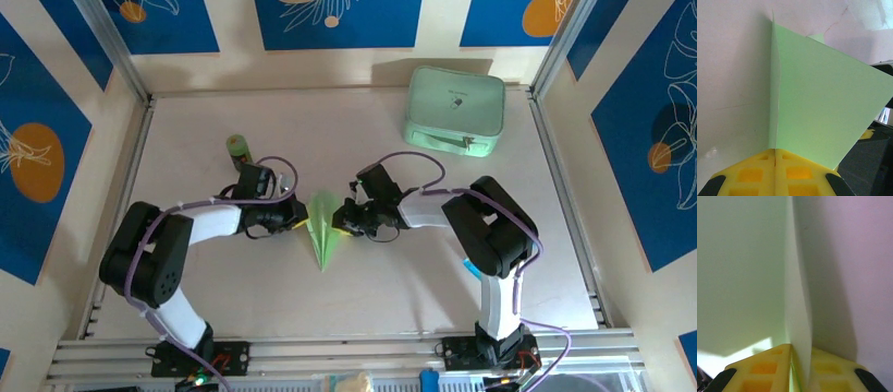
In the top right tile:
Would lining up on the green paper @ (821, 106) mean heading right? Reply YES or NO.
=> YES
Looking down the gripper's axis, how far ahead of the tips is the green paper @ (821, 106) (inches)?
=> Roughly 1.1 in ahead of the tips.
